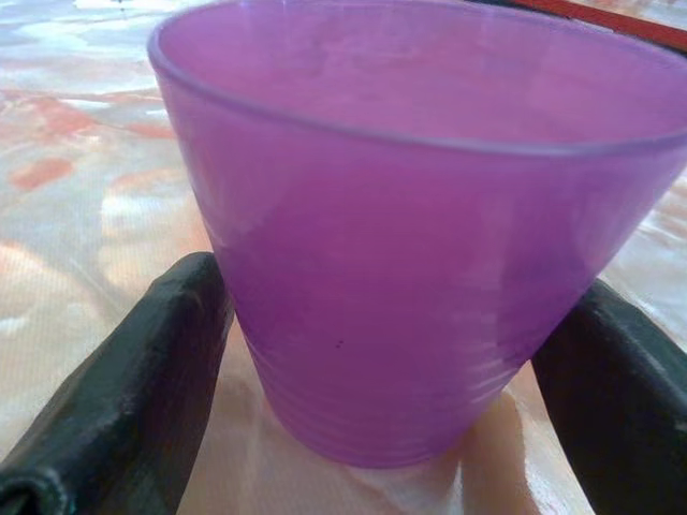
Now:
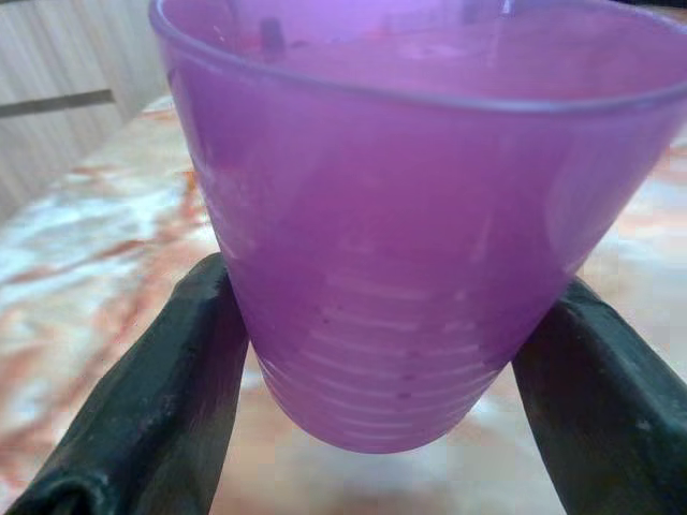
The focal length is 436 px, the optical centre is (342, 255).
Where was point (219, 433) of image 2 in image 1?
on the gripper
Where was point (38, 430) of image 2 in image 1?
out of view
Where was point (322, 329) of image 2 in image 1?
moved
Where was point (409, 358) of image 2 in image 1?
moved
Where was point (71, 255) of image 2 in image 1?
out of view
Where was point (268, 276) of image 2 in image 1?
moved
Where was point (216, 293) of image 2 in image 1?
on the gripper
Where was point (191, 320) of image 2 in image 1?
on the gripper
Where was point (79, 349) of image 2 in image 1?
out of view
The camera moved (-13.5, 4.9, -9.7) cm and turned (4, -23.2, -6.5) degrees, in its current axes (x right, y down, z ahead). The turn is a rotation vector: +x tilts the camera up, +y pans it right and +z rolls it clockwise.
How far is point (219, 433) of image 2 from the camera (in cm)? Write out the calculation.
Same point in image 1: it moves with the camera, so can't triangulate
Depth ≈ 7.0 cm
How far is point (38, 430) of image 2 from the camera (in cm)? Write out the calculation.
Same point in image 1: out of view, so can't triangulate
Depth ≈ 15.2 cm
